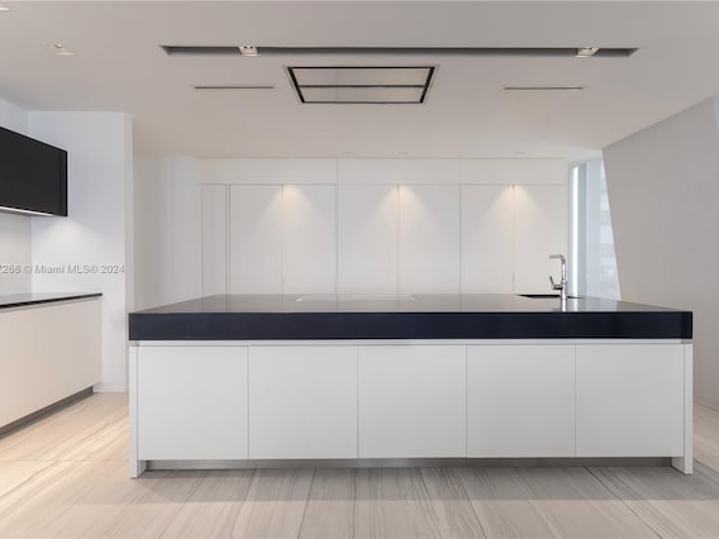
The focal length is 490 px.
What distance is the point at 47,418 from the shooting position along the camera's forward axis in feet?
11.9

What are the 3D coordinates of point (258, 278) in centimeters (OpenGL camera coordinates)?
(-124, -12, -609)

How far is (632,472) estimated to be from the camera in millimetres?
2511

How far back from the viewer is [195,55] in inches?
117

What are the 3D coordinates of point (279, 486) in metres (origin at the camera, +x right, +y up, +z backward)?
(-0.39, -1.06, -2.41)

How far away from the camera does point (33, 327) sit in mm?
3438

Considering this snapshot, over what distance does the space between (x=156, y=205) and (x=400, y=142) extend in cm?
312

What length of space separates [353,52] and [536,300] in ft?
6.10

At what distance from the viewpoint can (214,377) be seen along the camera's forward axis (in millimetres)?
2490

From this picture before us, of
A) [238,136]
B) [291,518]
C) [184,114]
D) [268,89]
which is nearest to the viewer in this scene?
[291,518]

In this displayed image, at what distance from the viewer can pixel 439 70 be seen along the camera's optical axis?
3195 mm

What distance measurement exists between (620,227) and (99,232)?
16.4 feet

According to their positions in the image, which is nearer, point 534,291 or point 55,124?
point 55,124

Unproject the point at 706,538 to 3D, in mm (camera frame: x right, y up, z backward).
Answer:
(1383, -1070, -1933)

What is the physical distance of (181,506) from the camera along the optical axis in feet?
7.30

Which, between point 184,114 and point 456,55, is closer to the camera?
point 456,55

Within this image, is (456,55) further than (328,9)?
Yes

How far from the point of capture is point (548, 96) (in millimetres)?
3745

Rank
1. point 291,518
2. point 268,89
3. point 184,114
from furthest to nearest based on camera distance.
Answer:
point 184,114 → point 268,89 → point 291,518

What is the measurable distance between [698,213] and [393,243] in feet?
10.5

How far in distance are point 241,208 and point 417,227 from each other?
7.21ft

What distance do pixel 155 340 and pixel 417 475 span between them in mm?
1494

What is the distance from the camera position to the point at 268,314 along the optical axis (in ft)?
8.06
